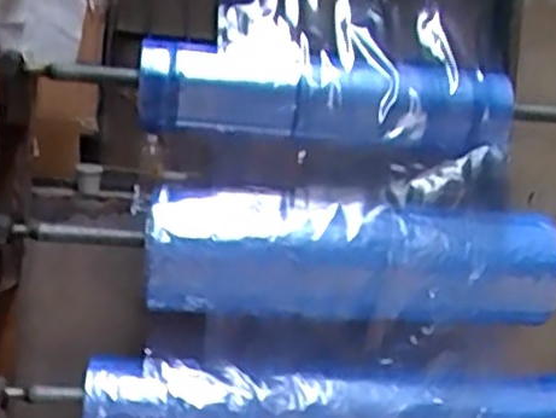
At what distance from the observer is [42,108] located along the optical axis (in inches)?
90.41

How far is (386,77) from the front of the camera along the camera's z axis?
5.680ft

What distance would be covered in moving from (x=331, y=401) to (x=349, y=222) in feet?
1.423

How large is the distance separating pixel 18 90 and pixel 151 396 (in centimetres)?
76.8

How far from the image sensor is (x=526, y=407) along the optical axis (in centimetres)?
191.2

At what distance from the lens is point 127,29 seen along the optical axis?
89.18 inches

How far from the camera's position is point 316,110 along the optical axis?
1.769 meters

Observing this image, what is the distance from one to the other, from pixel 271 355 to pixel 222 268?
265mm

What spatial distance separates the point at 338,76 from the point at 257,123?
269 millimetres

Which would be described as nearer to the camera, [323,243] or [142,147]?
[323,243]

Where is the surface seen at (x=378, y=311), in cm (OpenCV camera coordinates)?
(24.0, 24.4, 181.1)

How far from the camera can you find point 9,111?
1.746 m

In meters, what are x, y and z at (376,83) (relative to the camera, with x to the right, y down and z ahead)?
(0.230, -0.290, 1.752)

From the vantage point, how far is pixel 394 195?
1827 mm

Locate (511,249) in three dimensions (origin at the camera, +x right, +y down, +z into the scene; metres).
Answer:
(0.584, 0.101, 1.883)

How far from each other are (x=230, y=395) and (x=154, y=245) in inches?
15.52

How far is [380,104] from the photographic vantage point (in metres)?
1.745

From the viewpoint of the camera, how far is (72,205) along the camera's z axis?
2228 mm

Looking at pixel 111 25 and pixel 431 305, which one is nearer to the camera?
pixel 431 305

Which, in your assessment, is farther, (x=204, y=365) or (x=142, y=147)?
(x=142, y=147)

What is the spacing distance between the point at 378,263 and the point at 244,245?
0.316 metres
